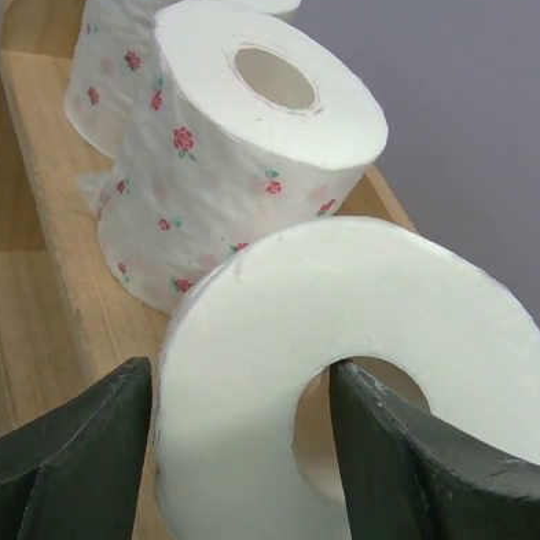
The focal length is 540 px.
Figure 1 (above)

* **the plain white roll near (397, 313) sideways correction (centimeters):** right: 3.9
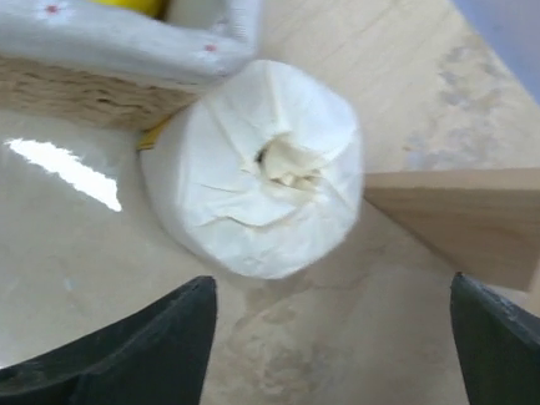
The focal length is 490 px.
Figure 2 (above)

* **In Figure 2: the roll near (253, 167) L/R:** left
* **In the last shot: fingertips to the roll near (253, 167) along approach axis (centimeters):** 9.7
